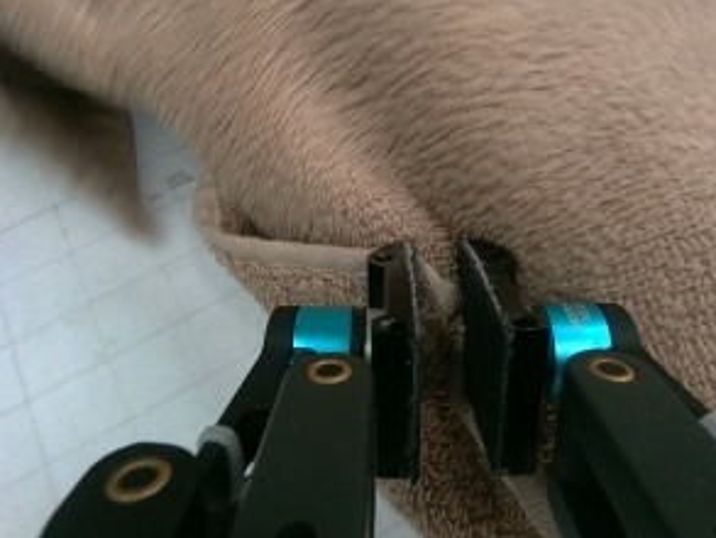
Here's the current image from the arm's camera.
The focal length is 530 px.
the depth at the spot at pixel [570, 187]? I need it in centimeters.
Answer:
Roughly 8.8cm.
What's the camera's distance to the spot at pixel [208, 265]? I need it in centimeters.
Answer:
Looks like 16.4cm.
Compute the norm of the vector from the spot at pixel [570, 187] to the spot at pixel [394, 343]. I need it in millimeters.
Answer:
I get 42mm.
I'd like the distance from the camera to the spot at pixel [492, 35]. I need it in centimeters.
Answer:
The depth is 9.1cm.
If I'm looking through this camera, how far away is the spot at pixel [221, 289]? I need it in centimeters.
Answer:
Looks like 16.0cm.
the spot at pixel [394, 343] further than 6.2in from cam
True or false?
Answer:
false
